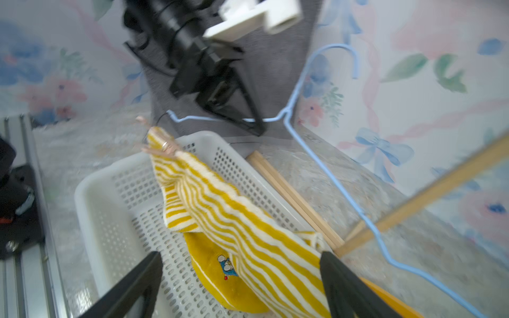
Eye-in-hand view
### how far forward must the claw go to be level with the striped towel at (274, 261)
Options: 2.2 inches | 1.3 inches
2.2 inches

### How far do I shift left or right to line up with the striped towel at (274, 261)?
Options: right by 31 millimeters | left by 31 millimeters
right by 31 millimeters

